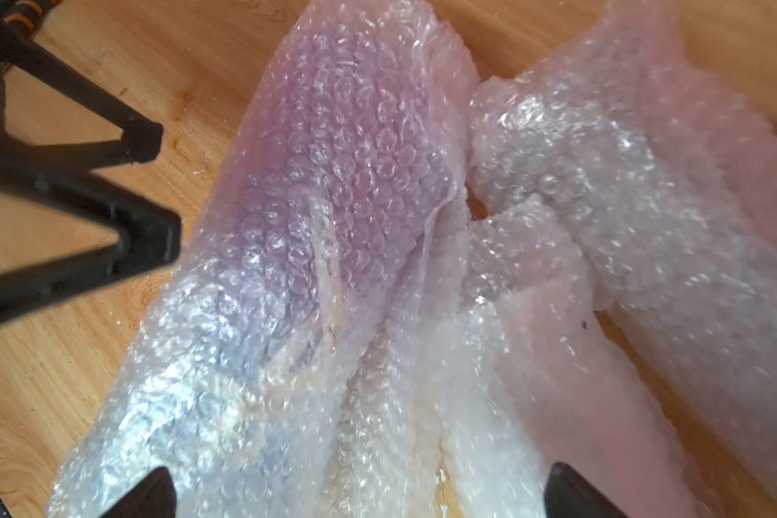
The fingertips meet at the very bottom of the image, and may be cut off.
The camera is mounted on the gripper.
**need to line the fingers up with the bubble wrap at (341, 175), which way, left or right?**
left

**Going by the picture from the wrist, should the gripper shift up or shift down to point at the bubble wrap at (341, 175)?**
up

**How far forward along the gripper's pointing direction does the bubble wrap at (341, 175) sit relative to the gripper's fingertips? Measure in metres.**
0.094

